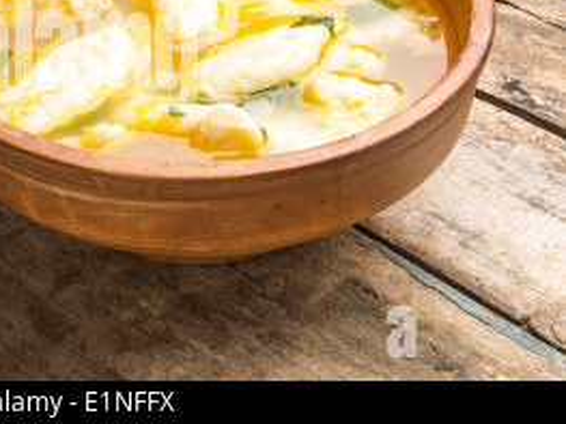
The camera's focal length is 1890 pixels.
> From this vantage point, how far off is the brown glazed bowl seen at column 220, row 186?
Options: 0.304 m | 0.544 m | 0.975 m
0.544 m
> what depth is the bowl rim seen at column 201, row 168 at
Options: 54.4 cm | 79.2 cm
54.4 cm
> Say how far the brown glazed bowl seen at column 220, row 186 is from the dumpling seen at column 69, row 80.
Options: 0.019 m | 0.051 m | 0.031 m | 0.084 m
0.084 m
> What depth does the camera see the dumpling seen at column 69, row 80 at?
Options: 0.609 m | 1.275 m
0.609 m
